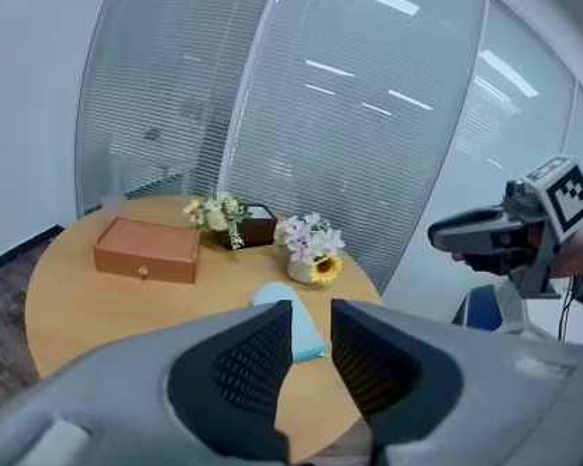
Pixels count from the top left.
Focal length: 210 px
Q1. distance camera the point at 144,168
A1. 110.3 cm.

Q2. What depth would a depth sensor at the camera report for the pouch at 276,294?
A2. 50.9 cm.

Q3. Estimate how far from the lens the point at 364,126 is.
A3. 92.1 cm.

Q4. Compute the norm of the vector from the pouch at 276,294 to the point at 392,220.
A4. 90.2 cm.

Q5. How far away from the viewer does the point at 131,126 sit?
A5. 99.5 cm.

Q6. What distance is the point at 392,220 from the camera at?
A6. 113.7 cm.

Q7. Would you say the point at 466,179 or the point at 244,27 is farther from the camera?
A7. The point at 466,179.

